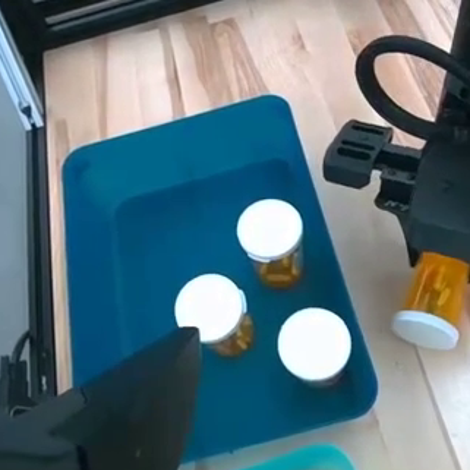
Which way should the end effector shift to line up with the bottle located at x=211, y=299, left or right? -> Left.
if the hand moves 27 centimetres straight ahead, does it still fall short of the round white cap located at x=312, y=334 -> No.
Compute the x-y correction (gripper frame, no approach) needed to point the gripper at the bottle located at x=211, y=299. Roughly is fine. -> Left: 6 centimetres, down: 7 centimetres.
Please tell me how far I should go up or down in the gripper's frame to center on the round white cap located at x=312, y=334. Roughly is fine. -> Down: 9 centimetres.
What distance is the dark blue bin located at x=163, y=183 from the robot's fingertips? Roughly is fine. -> Approx. 36 centimetres.
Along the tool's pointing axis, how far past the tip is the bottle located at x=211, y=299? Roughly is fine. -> Approx. 18 centimetres.
